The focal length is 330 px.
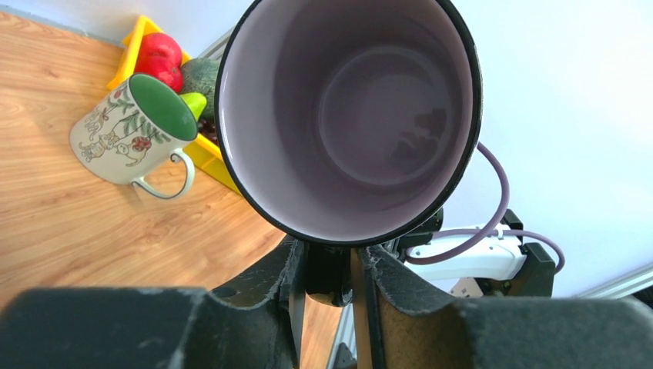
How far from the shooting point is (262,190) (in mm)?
115

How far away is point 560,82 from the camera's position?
0.723 metres

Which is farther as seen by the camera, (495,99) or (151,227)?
(495,99)

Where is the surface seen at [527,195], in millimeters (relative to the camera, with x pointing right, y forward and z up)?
(459, 781, -19)

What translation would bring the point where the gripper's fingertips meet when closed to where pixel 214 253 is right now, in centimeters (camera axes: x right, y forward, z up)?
(-18.5, 37.5, -8.6)

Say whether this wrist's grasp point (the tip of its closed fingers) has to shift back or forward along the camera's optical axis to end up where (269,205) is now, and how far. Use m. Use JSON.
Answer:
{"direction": "back", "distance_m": 0.036}

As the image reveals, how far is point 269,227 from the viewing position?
28.78 inches

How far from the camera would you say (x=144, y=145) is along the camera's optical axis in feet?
1.291

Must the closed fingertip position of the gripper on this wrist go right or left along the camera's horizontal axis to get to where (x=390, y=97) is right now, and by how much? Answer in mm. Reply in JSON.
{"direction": "right", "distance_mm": 25}

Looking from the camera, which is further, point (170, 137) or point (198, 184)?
point (198, 184)

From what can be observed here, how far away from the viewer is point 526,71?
0.729 m

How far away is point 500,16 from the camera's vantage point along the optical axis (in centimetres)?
71.3

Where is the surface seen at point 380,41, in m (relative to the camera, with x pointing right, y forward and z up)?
(0.018, 0.127, 0.056)

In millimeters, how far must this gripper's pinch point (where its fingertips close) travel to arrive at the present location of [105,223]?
353

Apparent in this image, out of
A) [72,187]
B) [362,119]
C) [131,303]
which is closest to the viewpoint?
[131,303]

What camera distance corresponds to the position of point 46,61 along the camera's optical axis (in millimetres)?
436

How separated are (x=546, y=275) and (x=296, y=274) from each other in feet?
1.313

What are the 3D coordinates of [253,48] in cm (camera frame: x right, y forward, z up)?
(-2.6, 10.8, 4.5)

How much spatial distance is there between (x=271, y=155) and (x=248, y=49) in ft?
0.126

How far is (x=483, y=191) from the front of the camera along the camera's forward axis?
794 mm

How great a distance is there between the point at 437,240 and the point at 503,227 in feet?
0.329

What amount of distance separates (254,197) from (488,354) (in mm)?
92

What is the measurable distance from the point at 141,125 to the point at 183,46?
49.6 cm

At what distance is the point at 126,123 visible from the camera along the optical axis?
377 mm

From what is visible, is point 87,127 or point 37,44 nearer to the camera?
point 87,127

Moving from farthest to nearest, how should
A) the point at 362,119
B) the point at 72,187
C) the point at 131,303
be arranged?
the point at 72,187
the point at 362,119
the point at 131,303

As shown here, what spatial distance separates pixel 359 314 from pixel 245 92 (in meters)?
0.084
